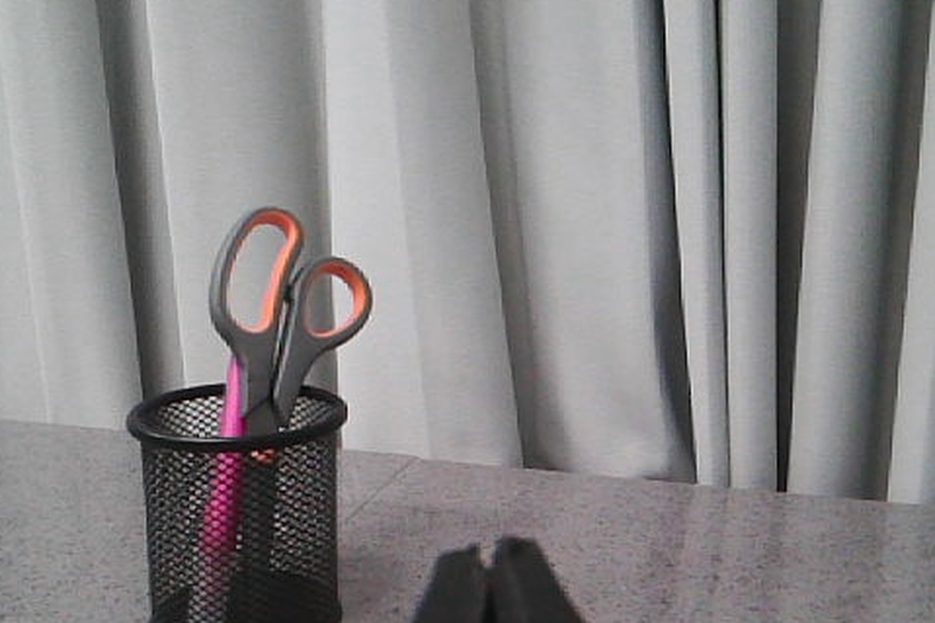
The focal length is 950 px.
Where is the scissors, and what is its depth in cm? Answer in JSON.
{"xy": [276, 348], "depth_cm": 44.0}
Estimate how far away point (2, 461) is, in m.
0.626
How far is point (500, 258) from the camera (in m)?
0.636
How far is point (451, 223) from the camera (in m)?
0.608
